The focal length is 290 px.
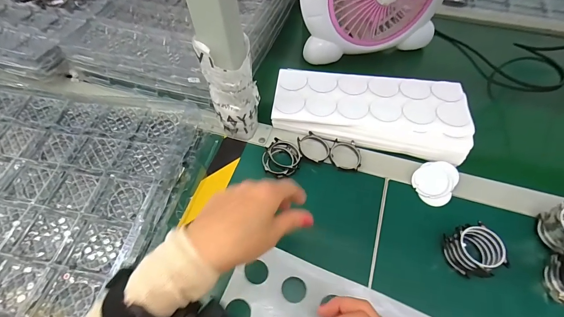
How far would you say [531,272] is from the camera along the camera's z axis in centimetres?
34.9

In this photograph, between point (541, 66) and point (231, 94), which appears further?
point (541, 66)

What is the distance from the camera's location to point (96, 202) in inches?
14.48

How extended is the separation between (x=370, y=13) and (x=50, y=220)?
54.3 centimetres

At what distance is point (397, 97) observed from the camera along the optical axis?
0.429 metres

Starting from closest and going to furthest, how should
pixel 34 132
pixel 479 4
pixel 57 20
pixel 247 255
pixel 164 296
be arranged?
pixel 164 296 < pixel 247 255 < pixel 34 132 < pixel 57 20 < pixel 479 4

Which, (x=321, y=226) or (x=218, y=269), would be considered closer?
(x=218, y=269)

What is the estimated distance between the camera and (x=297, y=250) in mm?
421

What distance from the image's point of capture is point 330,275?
330mm

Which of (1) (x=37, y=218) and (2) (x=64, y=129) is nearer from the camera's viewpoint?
(1) (x=37, y=218)

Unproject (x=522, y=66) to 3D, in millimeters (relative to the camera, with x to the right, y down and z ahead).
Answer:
(453, -173, 550)

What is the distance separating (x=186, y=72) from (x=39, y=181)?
0.806ft

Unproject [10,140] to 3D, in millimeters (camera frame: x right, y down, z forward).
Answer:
(-400, -27, 430)

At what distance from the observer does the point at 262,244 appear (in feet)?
0.792

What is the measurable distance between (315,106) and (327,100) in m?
0.020

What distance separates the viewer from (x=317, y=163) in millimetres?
426

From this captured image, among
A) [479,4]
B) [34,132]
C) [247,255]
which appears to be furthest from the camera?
[479,4]

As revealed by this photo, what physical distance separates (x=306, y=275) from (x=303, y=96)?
249 millimetres

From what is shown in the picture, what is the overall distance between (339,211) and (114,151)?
329 millimetres

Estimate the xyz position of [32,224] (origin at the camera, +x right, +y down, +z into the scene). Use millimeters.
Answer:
(-300, 80, 352)

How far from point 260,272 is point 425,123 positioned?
0.297m

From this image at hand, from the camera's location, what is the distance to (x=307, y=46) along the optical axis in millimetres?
536

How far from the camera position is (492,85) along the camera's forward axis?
0.584m
